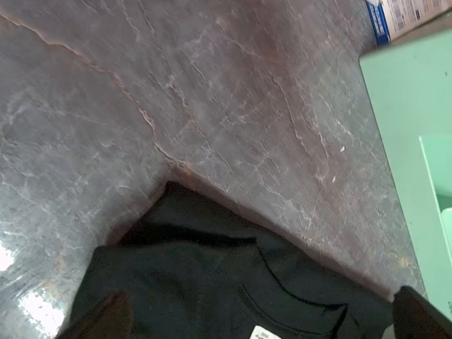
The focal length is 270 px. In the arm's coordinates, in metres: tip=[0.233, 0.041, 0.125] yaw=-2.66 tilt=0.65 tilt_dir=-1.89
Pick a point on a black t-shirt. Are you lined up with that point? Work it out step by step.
Black t-shirt: pixel (213, 277)
Where the gripper would land if lowered straight down: (184, 217)
Error right in the image ≈ 0.020 m
Error up in the image ≈ -0.046 m
Image right, in the arm's axes = (cos(yaw), sin(yaw)) = (cos(-2.66), sin(-2.66)) = (-0.886, -0.463)
Image up, in the arm's axes = (-sin(yaw), cos(yaw)) = (0.463, -0.886)
Move = error right × image right + error up × image up = 0.020 × (-0.886, -0.463) + (-0.046) × (0.463, -0.886) = (-0.039, 0.031) m
Target = tip + move = (0.233, 0.041) + (-0.039, 0.031) = (0.194, 0.072) m
Length of the move = √((-0.039)² + 0.031²) = 0.050 m
Lined up (within 0.02 m)? 0.050 ≥ 0.02, so no
